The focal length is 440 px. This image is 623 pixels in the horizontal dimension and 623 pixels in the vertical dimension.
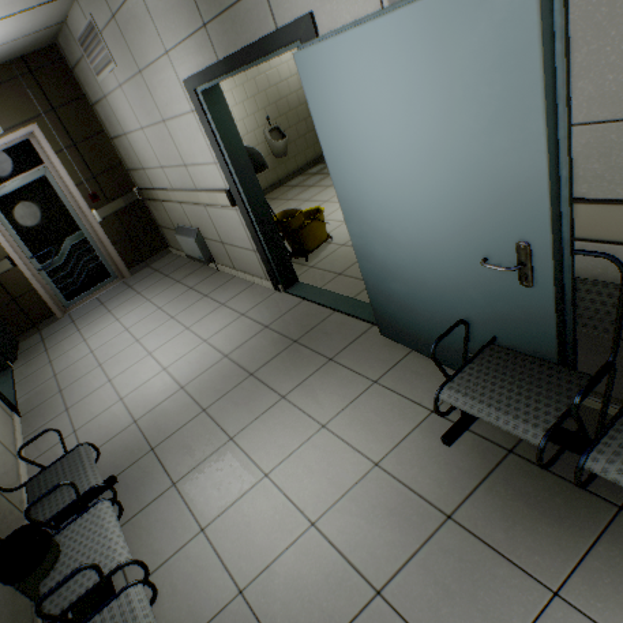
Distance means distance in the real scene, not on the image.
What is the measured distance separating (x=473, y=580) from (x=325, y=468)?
38.7 inches

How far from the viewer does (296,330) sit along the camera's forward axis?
4.05 meters

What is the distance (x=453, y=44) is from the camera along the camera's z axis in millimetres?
1739

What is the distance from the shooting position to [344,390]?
3.16 metres

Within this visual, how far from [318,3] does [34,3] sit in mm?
3464

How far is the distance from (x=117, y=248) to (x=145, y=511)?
5.27 meters

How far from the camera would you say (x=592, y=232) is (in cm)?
190

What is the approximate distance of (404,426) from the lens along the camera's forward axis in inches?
107

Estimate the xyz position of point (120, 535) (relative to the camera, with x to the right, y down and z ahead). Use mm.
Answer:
(-991, 1158, 2113)

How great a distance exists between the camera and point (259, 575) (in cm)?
218

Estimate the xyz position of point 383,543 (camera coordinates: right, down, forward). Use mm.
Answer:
(349, 1154, 2145)

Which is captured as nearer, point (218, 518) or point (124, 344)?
point (218, 518)

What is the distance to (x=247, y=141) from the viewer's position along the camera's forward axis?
795cm

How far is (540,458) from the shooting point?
186cm

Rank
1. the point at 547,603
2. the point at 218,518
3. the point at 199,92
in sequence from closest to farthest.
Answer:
the point at 547,603, the point at 218,518, the point at 199,92

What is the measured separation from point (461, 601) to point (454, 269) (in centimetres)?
155

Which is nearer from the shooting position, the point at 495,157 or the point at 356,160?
the point at 495,157

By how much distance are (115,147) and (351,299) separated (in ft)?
16.0

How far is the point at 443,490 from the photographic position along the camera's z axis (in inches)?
90.1

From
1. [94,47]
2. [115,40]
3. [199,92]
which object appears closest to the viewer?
[199,92]

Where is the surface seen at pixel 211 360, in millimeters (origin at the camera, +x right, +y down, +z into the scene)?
(-971, 480, 4095)

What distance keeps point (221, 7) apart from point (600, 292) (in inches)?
110

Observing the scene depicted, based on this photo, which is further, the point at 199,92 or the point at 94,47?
the point at 94,47
